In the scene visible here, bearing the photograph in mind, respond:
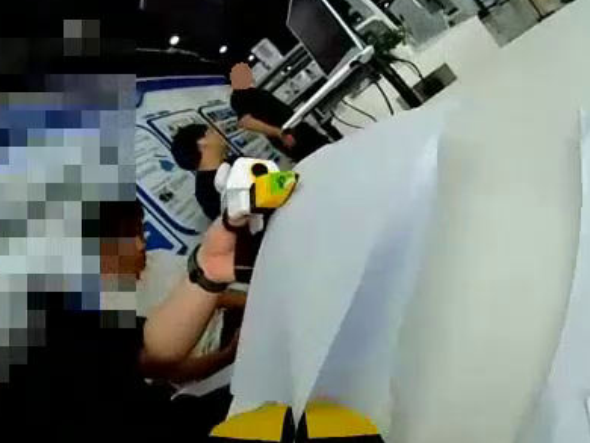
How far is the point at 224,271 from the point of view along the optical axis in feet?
1.274

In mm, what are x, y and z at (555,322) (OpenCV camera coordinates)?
(98, 34, 85)

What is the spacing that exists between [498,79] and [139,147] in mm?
2445

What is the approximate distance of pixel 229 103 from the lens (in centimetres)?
434.6

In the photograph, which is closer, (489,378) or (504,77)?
(489,378)

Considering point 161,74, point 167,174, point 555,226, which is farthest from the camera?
point 161,74

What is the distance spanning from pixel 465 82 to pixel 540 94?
9.92 inches

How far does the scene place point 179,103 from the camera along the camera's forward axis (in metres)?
3.187

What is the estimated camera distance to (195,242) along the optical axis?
6.921ft

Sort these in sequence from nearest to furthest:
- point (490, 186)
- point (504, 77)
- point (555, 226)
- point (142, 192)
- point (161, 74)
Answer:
1. point (555, 226)
2. point (490, 186)
3. point (504, 77)
4. point (142, 192)
5. point (161, 74)

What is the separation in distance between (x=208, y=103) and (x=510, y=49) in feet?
12.720

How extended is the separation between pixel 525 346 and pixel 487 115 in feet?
0.883

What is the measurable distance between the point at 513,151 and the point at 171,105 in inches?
134.47

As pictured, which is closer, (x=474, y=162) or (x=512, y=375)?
(x=512, y=375)

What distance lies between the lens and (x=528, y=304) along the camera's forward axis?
0.336ft

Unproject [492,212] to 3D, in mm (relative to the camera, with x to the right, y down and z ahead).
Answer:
(119, -9, 167)

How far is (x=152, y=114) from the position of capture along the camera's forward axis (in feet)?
8.687

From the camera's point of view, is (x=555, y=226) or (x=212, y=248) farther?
(x=212, y=248)

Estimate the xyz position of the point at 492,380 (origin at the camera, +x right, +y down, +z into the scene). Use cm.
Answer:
(7.5, 5.7, 9.2)

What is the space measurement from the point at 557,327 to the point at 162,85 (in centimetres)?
378.4

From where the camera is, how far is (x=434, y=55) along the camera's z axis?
4.943 feet

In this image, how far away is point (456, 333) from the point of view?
12.4 cm

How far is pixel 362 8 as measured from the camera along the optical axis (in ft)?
9.033
